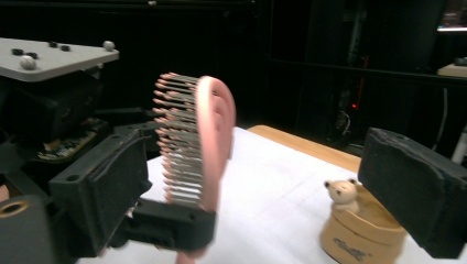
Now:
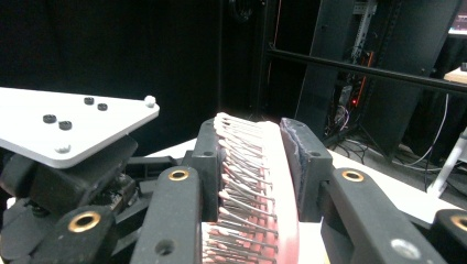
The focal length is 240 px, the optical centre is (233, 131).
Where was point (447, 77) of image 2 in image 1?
[442, 72]
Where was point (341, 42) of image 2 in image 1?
[335, 48]
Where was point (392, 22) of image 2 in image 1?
[383, 26]
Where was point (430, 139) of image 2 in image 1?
[433, 137]
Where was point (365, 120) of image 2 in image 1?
[366, 123]
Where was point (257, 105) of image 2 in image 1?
[257, 115]
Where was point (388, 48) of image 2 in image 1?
[381, 51]
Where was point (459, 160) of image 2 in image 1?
[465, 155]
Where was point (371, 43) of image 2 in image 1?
[365, 47]
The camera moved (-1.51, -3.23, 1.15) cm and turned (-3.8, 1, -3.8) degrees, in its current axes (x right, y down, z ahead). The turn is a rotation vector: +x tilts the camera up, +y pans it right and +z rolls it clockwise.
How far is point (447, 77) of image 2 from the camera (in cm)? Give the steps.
Match in image 1: (442, 72)
Lens distortion: small
Corrected for the turn = (442, 72) rotated by (3.8, -1, 3.8) degrees = (442, 70)
Parallax in y = 70 − 77 = -7 px, too small to triangulate
Estimated depth ≈ 97.9 cm
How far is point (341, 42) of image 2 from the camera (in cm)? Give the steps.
Match in image 1: (335, 48)
Lens distortion: small
Corrected for the turn = (335, 48) rotated by (3.8, -1, 3.8) degrees = (338, 37)
Parallax in y = 37 − 42 = -5 px, too small to triangulate
Estimated depth ≈ 150.4 cm
